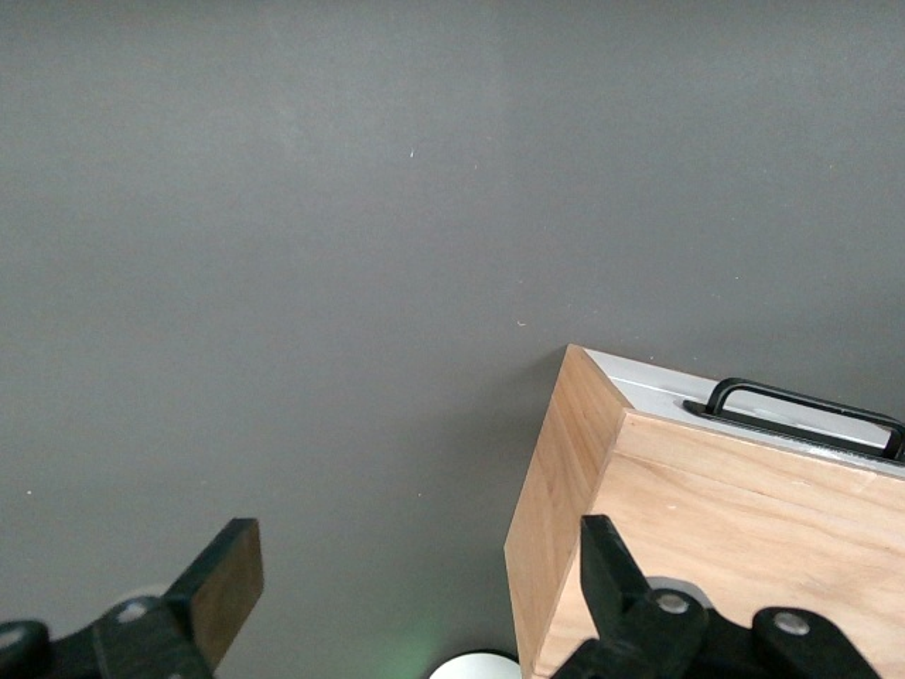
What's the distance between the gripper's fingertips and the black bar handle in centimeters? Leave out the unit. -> 35.6
